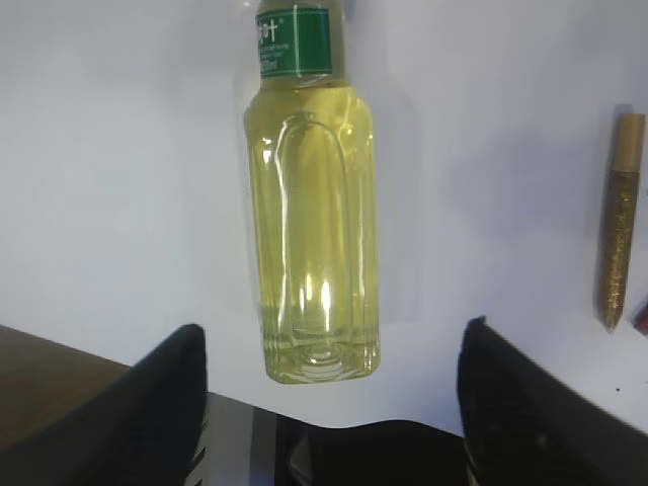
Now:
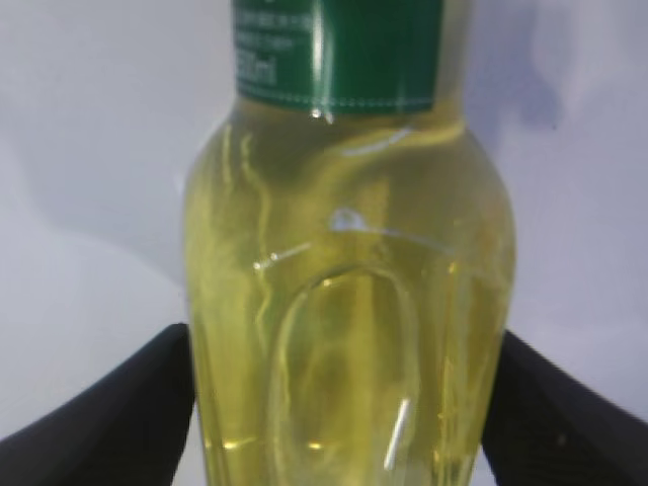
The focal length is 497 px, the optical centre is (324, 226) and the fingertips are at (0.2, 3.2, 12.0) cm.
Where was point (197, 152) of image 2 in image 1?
[246, 107]
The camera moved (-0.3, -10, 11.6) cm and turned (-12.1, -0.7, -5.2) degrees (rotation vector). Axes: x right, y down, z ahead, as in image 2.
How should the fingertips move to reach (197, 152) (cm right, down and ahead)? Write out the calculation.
Match in image 1: (246, 107)
Lens distortion: small
Corrected for the turn = (246, 107) rotated by (12.1, 0.7, 5.2) degrees = (263, -18)
Disparity in y = -18 - 152 = -170 px
Pixels from centre = -18 - 226 = -244 px
Depth = (focal length * move down - pixels from centre * move ahead) / disparity = (497 * (-10) - (-244) * 11.6) / (-170) = (-4970 - (-2830.4)) / (-170) = -2139.6 / (-170) = 12.6 cm
Right of the camera = (x - centre x) * depth / focal length = (197 - 324) * 12.6 / 497 = -3.2 cm
Down from the camera = (y - centre y) * depth / focal length = (152 - 226) * 12.6 / 497 = -1.9 cm
From the fingertips = (right, down, depth) - fingertips = (-3.2, -1.9, 12.6) - (0.2, 3.2, 12.0) = (-3.4, -5.1, 0.6) cm
Between the fingers? no
